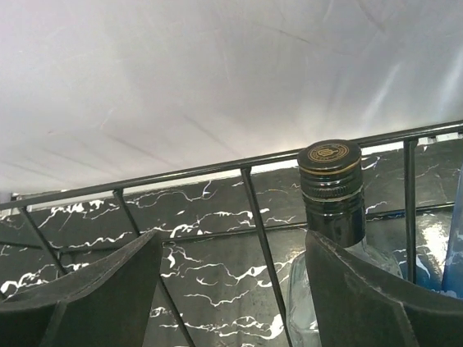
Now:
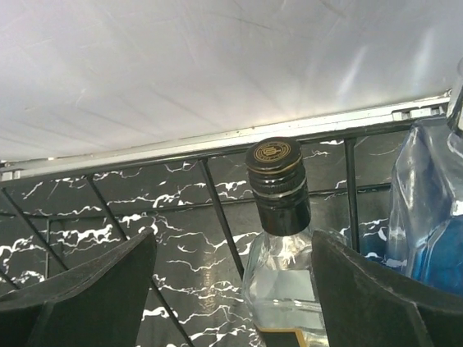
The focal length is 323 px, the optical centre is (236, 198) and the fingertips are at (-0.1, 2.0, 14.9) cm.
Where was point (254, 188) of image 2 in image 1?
[305, 193]
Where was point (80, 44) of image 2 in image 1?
[115, 59]
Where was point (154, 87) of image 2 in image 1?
[183, 109]
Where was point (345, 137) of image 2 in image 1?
[406, 138]
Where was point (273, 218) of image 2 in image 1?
[326, 227]
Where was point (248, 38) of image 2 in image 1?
[285, 54]
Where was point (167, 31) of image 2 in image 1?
[207, 44]
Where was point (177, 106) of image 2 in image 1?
[203, 131]
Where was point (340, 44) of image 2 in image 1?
[374, 62]
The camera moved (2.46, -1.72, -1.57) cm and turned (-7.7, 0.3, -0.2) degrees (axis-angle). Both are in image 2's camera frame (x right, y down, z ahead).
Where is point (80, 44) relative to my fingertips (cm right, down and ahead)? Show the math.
Match in image 1: (115, 59)
Lens distortion: small
Without the rotation = (115, 59) rotated by (7.7, -0.3, 0.2) degrees = (105, 3)
Disparity in y = 3 - 44 = -41 px
Pixels from centre = 3 - 198 = -195 px
Depth = (focal length · move down - pixels from centre · move ahead) / disparity = (323 · (-1.72) - (-195) · (-1.57)) / (-41) = (-555.56 - 306.15) / (-41) = -861.71 / (-41) = 21.0 cm
Right of the camera ≈ -10.3 cm
Down from the camera ≈ -10.2 cm
Offset = (right, down, depth) - fingertips = (-10.3, -10.2, 21.0) - (-0.1, 2.0, 14.9) = (-10.2, -12.2, 6.1) cm
Between the fingers? no
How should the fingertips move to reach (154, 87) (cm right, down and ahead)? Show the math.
Match in image 1: (183, 109)
Lens distortion: small
Without the rotation = (183, 109) rotated by (7.7, -0.3, 0.2) degrees = (179, 60)
Disparity in y = 60 - 87 = -27 px
Pixels from centre = 60 - 198 = -138 px
Depth = (focal length · move down - pixels from centre · move ahead) / disparity = (323 · (-1.72) - (-138) · (-1.57)) / (-27) = (-555.56 - 216.66) / (-27) = -772.22 / (-27) = 28.6 cm
Right of the camera = (x - centre x) · depth / focal length = (154 - 236) · 28.6 / 323 = -7.3 cm
Down from the camera = (y - centre y) · depth / focal length = (87 - 198) · 28.6 / 323 = -9.8 cm
Offset = (right, down, depth) - fingertips = (-7.3, -9.8, 28.6) - (-0.1, 2.0, 14.9) = (-7.2, -11.8, 13.7) cm
Between the fingers? no
